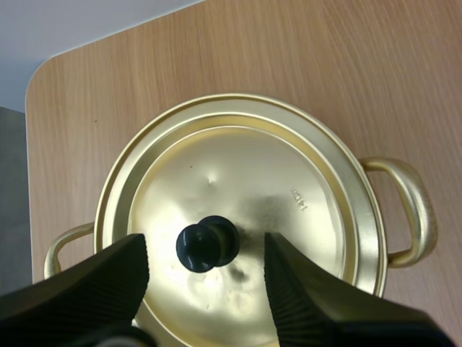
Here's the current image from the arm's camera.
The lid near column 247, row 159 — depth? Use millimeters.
163
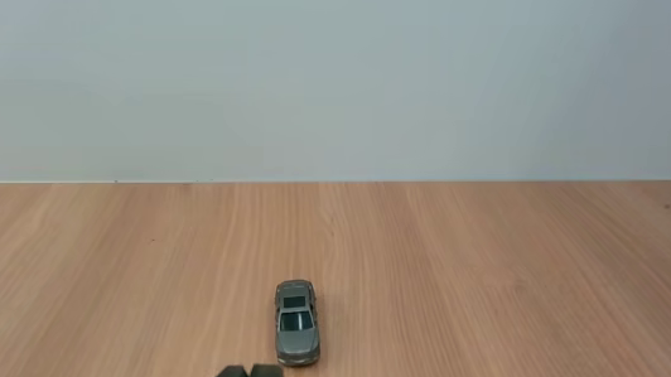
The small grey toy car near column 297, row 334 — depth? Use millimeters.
292
